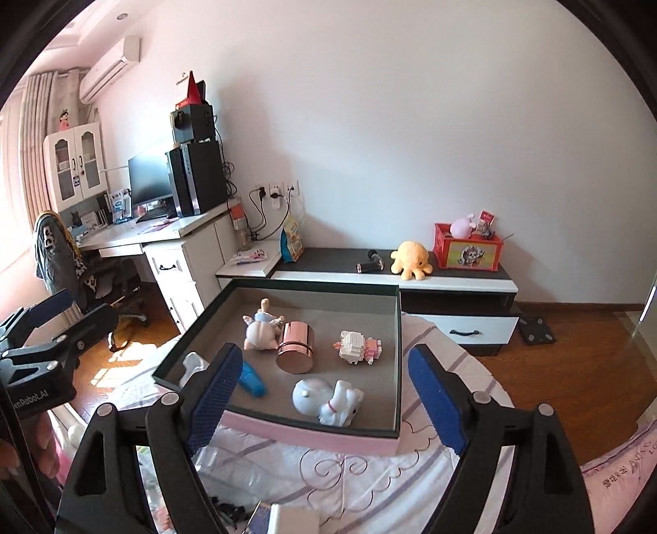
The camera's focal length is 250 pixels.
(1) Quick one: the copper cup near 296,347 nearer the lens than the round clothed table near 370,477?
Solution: Nope
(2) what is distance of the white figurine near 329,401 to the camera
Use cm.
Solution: 22.8
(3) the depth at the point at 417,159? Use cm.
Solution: 109.1
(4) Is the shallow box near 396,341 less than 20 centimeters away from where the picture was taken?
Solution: Nope
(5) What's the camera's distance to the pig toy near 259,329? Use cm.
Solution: 33.0
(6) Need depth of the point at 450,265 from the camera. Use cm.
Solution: 111.0
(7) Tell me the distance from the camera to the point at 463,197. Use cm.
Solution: 112.1
